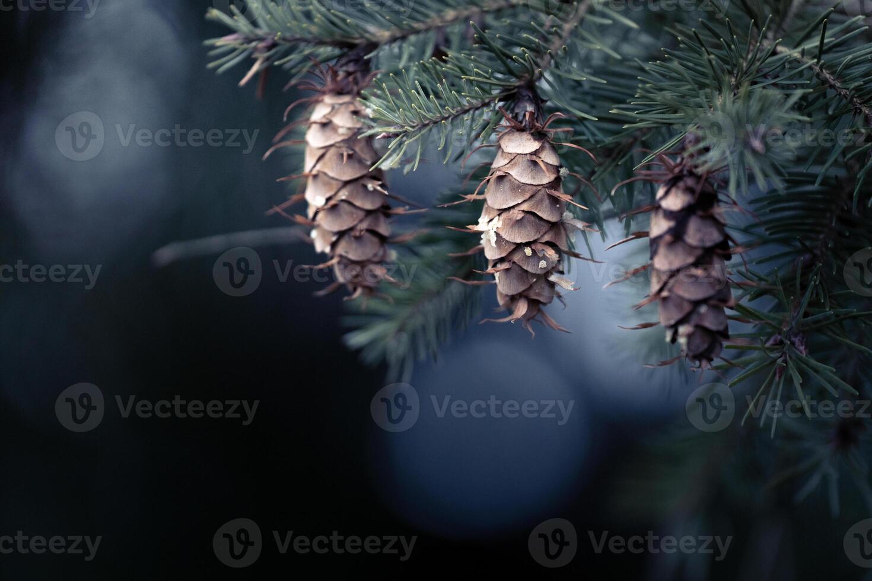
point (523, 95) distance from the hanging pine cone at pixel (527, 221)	1.6 in
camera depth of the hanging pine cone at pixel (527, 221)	8.9 in
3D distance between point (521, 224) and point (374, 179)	2.3 in
